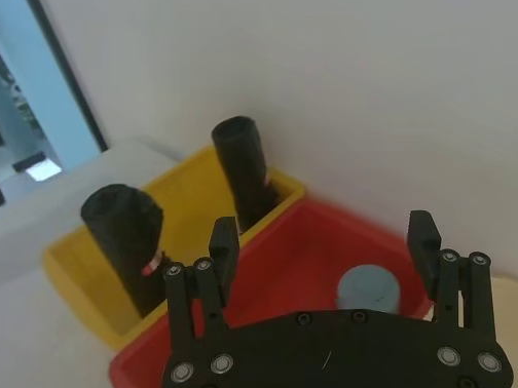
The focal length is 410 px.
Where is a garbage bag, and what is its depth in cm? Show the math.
Location: (128, 237)
Edges: (108, 261), (161, 229)
Span in the image = sqrt((161 - 108)^2 + (261 - 229)^2) = 62 px
Real span: about 5.2 cm
Distance = focal length * real span / span in the image = 410 * 5.2 / 62 = 34.4 cm
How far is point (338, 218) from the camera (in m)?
0.420
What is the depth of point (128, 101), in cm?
69.6
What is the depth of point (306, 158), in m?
0.450
